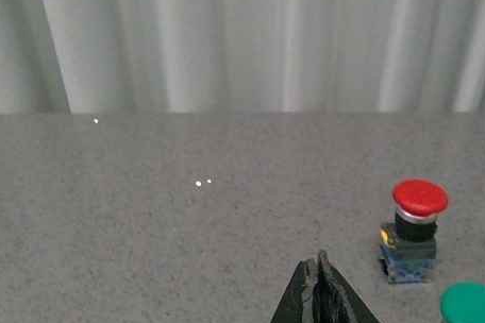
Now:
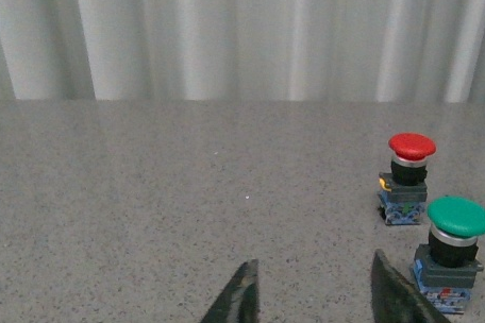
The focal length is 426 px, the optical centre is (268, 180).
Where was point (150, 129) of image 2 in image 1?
[128, 151]
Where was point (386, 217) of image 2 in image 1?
[389, 274]
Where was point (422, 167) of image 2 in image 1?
[432, 223]
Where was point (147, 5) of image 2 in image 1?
[123, 10]
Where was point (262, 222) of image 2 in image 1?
[246, 281]
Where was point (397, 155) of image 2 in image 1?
[402, 209]
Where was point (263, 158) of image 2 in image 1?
[250, 190]
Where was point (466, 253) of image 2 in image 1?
out of view
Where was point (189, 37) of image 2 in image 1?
[171, 45]
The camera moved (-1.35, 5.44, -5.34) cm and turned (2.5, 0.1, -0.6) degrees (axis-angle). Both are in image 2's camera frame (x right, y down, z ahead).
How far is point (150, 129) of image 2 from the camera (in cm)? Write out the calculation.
Same point in image 1: (128, 151)
Lens distortion: small
Without the rotation = (128, 151) rotated by (-2.5, -0.1, 0.6) degrees = (128, 168)
Shift in y = 168 - 129 = 39 px
Pixels from centre = 168 - 180 = -12 px
Depth = (focal length * move down - pixels from centre * move ahead) / shift = (426 * 5.44 - (-12) * (-5.34)) / 39 = (2317.44 - 64.08) / 39 = 2253.36 / 39 = 57.8 cm
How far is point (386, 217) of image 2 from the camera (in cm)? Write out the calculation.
Same point in image 1: (389, 274)
Lens distortion: small
Without the rotation = (389, 274) rotated by (-2.5, -0.1, 0.6) degrees = (388, 295)
Shift in y = 295 - 217 = 78 px
Pixels from centre = 295 - 180 = 115 px
Depth = (focal length * move down - pixels from centre * move ahead) / shift = (426 * 5.44 - 115 * (-5.34)) / 78 = (2317.44 - (-614.1)) / 78 = 2931.54 / 78 = 37.6 cm
